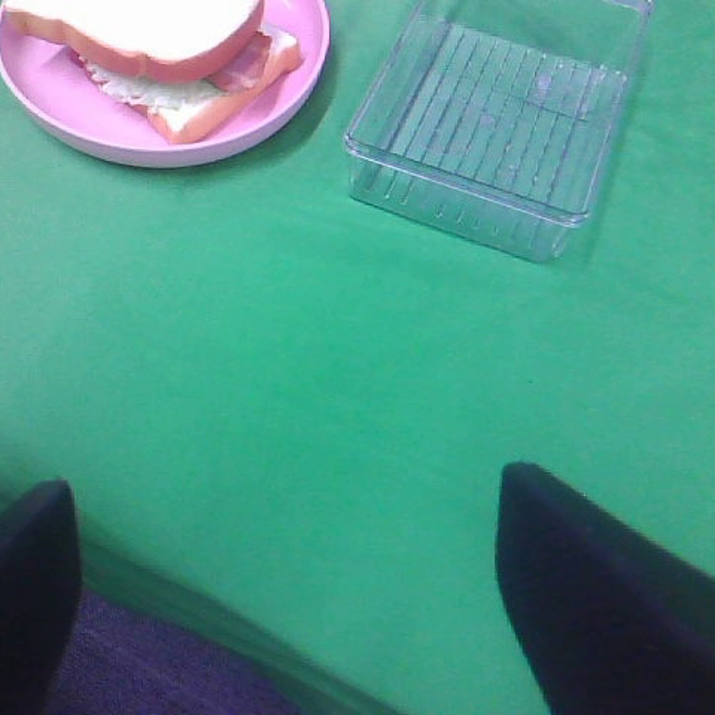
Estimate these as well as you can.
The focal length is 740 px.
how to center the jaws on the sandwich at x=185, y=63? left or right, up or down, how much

4.4 cm to the left and 6.2 cm up

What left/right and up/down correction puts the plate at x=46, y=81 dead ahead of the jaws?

13.5 cm to the left and 5.1 cm up

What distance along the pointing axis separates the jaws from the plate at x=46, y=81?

39.2 cm

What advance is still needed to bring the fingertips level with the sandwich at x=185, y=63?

34.4 cm

